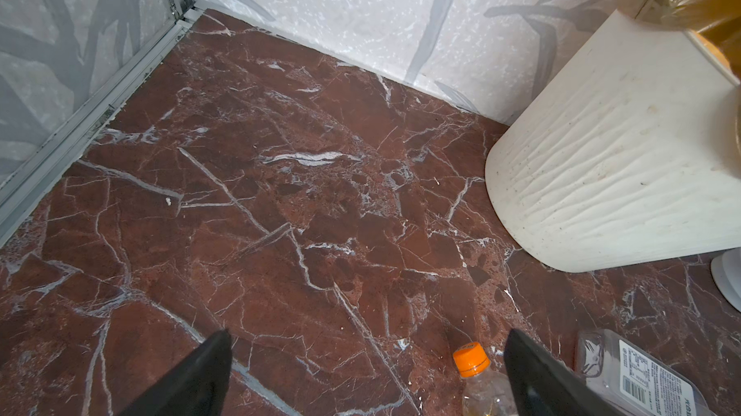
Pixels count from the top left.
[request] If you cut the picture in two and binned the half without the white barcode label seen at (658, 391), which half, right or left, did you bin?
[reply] left
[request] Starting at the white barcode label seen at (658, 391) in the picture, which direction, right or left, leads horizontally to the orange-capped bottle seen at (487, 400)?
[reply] left
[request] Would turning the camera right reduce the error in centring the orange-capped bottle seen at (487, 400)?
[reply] yes
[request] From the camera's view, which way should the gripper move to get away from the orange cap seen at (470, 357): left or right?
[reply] left
